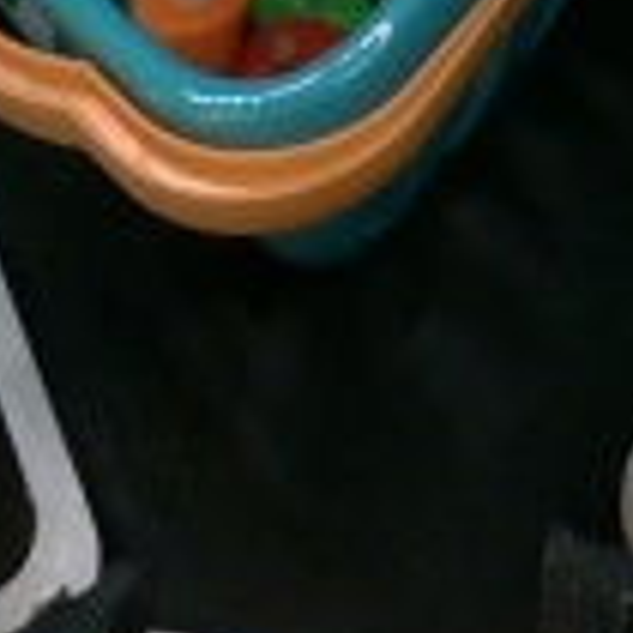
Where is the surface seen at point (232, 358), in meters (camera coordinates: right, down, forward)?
(-0.029, 0.011, 0.327)

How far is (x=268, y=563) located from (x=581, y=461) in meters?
0.101

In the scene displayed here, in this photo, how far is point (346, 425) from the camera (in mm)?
311

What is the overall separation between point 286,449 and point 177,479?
0.122 ft

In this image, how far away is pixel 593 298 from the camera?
0.313m

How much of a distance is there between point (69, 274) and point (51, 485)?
0.254 ft

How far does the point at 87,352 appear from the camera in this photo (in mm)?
337

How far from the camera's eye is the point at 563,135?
0.337 m

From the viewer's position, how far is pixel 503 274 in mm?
321

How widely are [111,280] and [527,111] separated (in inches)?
6.08

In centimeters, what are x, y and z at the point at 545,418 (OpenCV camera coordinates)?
(7.2, 2.5, 30.0)

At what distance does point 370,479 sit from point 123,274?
0.361ft

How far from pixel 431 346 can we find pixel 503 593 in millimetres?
67

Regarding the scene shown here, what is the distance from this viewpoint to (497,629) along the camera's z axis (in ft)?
0.913

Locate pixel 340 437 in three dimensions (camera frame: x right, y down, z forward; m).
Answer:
(0.008, 0.030, 0.309)

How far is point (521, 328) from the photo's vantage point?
31.3cm

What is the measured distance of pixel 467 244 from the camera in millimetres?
327

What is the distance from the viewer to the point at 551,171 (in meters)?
0.332
